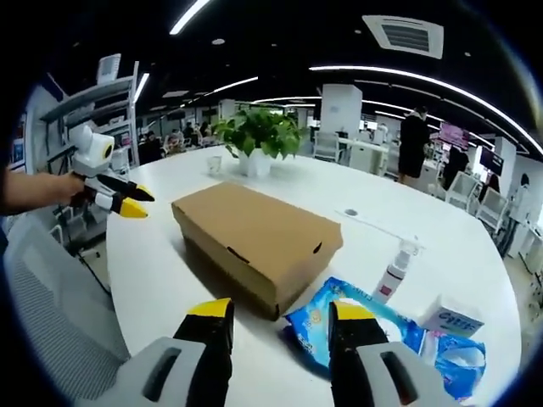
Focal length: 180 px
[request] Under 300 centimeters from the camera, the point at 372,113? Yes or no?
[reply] no
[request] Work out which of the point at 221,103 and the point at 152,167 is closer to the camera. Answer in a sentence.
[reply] Comparing how far the point at 221,103 and the point at 152,167 are from the camera, the nearer is the point at 152,167.
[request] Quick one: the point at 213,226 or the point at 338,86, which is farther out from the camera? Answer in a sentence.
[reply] For the point at 338,86 versus the point at 213,226, the deeper object is the point at 338,86.
